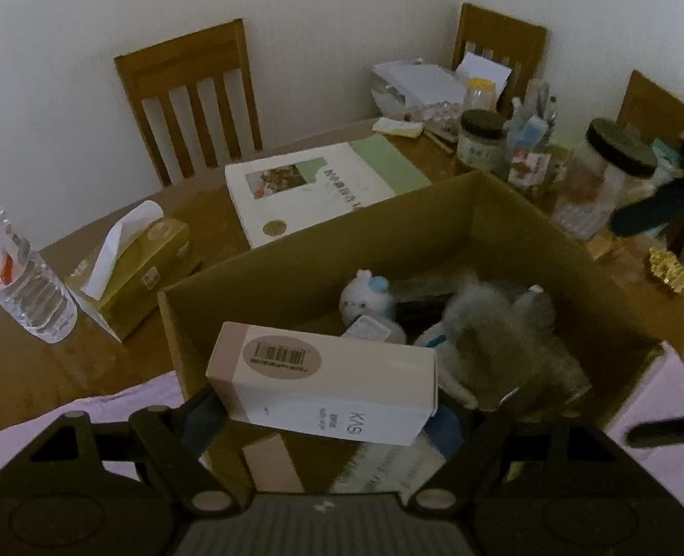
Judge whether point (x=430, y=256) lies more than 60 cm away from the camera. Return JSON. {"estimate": false}
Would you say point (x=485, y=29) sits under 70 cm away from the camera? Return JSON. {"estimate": false}
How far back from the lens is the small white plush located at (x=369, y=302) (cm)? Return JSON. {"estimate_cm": 29.7}
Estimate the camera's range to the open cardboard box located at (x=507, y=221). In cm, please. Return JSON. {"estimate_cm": 31.1}
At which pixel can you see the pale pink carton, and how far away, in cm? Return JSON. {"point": [328, 389], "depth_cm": 12.0}
